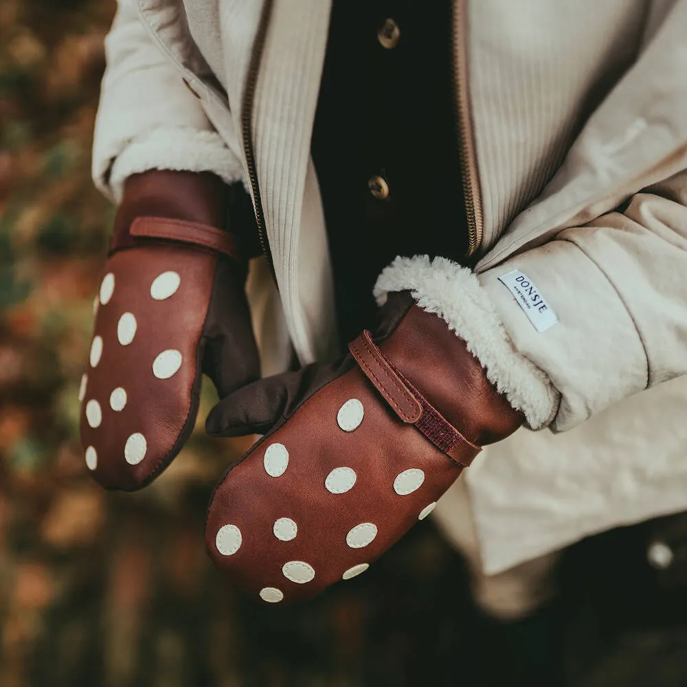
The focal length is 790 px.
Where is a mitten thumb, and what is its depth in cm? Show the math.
Position in the image: (270, 400)
Edges: (207, 430), (351, 360)
Span in the image = sqrt((351 - 207)^2 + (430 - 360)^2) = 160 px
True span: about 8.1 cm
Distance from the camera = focal length * true span / span in the image = 790 * 8.1 / 160 = 40.0 cm
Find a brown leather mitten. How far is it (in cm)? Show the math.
Position in the image: (162, 329)
Edges: (126, 488), (195, 175)
Span in the image = sqrt((195 - 126)^2 + (488 - 175)^2) = 321 px
True span: about 16.9 cm
Distance from the camera = focal length * true span / span in the image = 790 * 16.9 / 321 = 41.6 cm
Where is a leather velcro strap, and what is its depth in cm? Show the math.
Position in the image: (410, 402)
Edges: (352, 341), (470, 462)
Span in the image = sqrt((470 - 352)^2 + (462 - 341)^2) = 169 px
True span: about 7.9 cm
Distance from the camera = focal length * true span / span in the image = 790 * 7.9 / 169 = 36.9 cm
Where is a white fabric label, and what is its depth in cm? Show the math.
Position in the image: (530, 299)
Edges: (508, 272), (550, 327)
Span in the image = sqrt((550 - 508)^2 + (327 - 272)^2) = 69 px
True span: about 3.2 cm
Distance from the camera = focal length * true span / span in the image = 790 * 3.2 / 69 = 36.6 cm
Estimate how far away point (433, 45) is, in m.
0.343
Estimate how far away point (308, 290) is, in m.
0.434
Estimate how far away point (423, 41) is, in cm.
34.5
